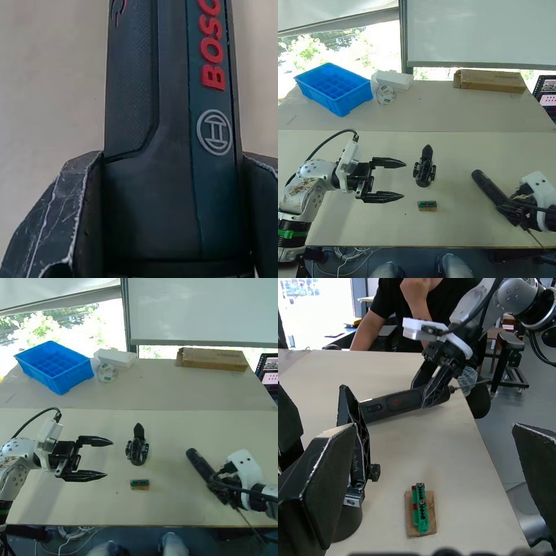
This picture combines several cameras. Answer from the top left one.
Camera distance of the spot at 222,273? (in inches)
3.0 in
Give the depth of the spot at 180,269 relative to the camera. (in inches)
3.0 in
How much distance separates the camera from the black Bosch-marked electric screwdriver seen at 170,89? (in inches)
3.3 in
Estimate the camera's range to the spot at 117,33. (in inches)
3.8 in
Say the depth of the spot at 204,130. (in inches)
3.3 in
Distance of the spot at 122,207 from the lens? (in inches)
3.3 in
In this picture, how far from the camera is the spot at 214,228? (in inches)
3.1 in
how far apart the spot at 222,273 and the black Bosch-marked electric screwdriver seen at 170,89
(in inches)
1.7 in
